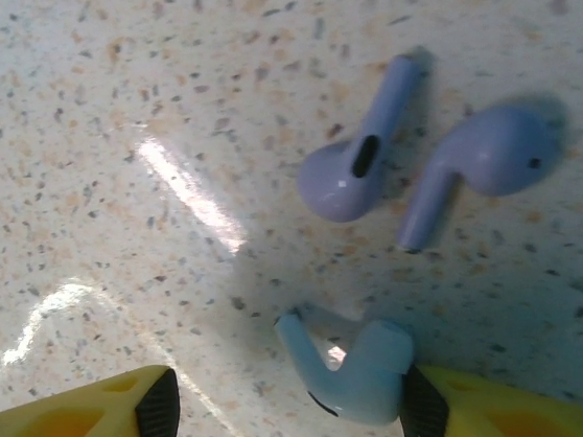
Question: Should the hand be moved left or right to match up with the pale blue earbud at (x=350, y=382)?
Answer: right

